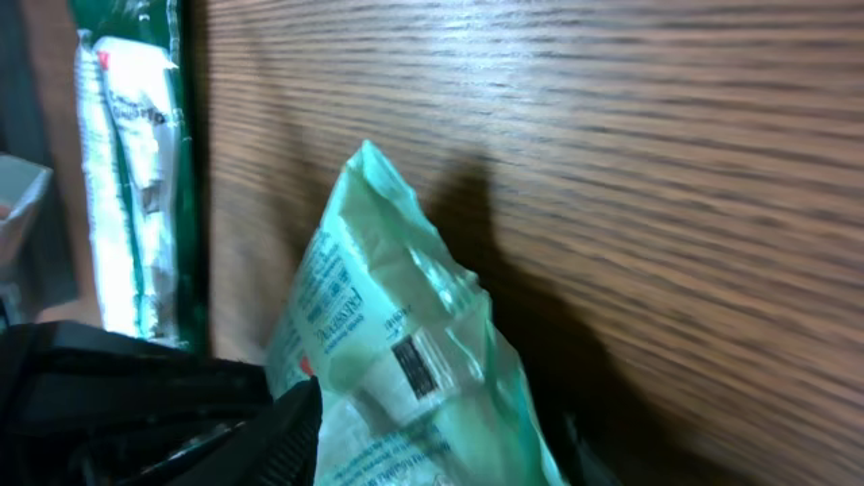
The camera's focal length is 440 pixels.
Counting only the direction the gripper points, the green packet at (132, 103) is ahead of the jaw tips by 0.12 m.
In the end effector frame, the vertical misalignment between the approach axis and the green packet at (132, 103) is 0.05 m up.
The green packet at (132, 103) lies to the gripper's left.
